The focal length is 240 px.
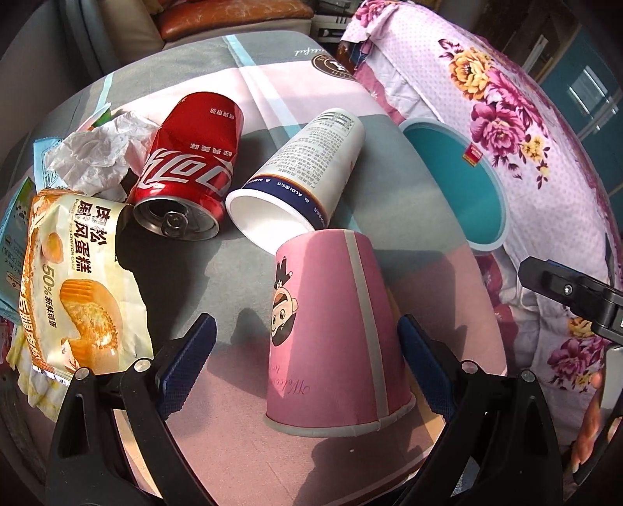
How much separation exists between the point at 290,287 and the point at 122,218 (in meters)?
0.089

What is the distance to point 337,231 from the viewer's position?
0.107 m

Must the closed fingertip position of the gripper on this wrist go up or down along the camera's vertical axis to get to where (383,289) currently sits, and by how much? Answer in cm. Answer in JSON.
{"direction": "up", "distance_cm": 1.8}

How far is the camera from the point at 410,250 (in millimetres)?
170

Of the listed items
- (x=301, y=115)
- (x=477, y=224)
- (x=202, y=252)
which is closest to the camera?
(x=202, y=252)

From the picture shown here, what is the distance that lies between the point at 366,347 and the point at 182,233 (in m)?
0.122

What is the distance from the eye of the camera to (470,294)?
166 mm

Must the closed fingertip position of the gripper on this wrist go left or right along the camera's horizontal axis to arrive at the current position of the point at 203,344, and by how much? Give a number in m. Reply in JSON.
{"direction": "left", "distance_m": 0.045}

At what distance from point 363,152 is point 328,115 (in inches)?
2.28

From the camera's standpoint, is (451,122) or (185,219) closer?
(185,219)

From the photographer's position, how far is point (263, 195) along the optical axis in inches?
4.08

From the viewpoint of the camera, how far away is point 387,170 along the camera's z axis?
0.191 m

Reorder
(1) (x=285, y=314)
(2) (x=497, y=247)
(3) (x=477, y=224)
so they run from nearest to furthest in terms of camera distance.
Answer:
1. (1) (x=285, y=314)
2. (2) (x=497, y=247)
3. (3) (x=477, y=224)

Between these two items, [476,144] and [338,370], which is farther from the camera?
[476,144]

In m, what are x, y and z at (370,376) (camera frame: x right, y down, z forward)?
(0.024, 0.045, 0.077)

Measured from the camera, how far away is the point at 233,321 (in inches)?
5.40

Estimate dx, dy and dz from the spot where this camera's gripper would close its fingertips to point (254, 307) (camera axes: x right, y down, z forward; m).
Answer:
(-0.031, -0.002, 0.011)

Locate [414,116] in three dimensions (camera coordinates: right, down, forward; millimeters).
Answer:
(284, -356, 500)

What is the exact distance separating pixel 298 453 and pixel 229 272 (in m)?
0.128

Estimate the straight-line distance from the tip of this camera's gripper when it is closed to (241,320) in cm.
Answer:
3.9

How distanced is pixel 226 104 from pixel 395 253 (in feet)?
0.526

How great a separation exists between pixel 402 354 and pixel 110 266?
14.5 centimetres

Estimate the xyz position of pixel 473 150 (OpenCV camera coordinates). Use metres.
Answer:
(0.303, -0.185, 0.323)

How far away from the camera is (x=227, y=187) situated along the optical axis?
0.430ft

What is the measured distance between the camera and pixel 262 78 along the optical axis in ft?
0.710

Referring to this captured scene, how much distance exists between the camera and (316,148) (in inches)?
4.98

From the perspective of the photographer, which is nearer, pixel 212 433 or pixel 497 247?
pixel 212 433
